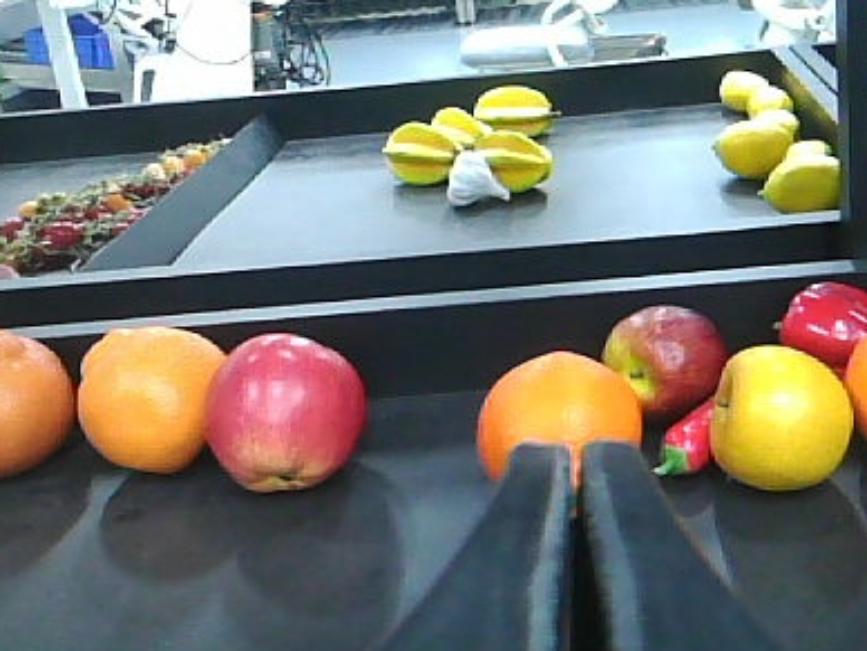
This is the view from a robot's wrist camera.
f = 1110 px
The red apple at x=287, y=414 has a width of 9 centimeters.
